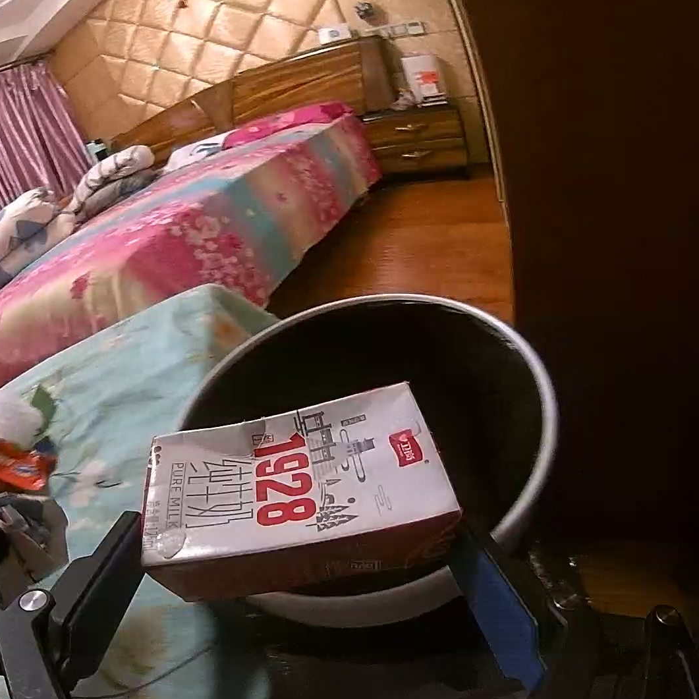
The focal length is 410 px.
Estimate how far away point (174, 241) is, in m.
0.827
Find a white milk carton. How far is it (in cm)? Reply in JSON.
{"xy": [333, 489], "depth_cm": 10.5}
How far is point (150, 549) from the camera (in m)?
0.103
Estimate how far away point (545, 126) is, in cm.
17.6
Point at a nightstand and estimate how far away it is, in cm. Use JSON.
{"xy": [414, 141], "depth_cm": 168.5}
